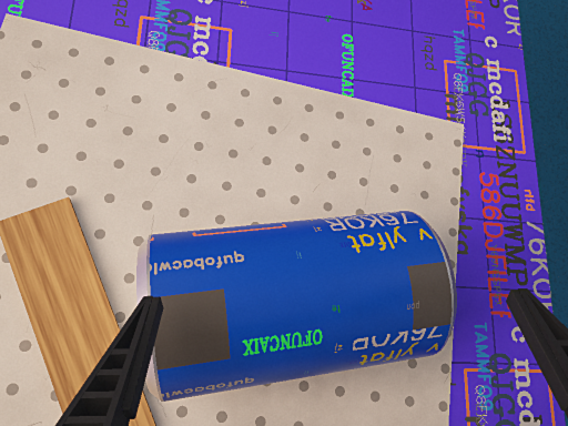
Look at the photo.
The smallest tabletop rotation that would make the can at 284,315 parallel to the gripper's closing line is 7°.
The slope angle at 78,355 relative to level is 0°.
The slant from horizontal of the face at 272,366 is 49°.
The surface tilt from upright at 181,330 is 79°.
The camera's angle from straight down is 17°.
